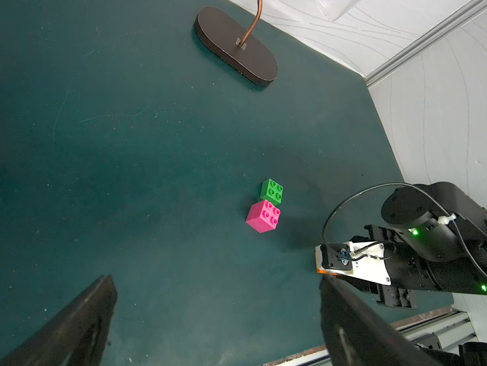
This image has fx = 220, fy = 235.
Am I to the right of the green brick seen at (271, 191), meaning I should slide left? (yes/no)
No
I need to line up with the pink brick seen at (264, 216). How far sideways?
65mm to the right
tcp to the green brick seen at (271, 191) along the approach axis, how far
254mm
